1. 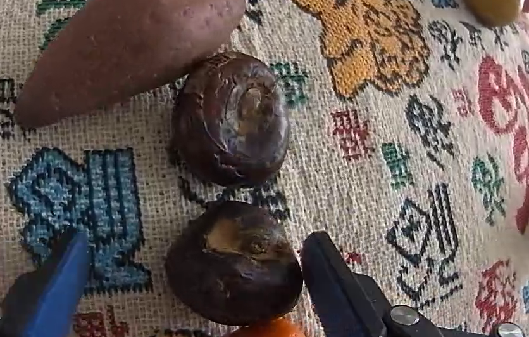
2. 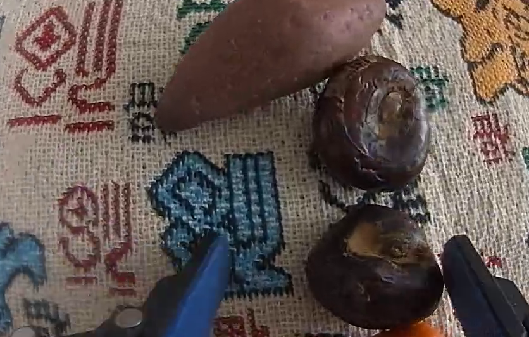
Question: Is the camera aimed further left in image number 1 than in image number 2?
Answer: no

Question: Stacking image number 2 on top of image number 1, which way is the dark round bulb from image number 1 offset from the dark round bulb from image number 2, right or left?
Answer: left

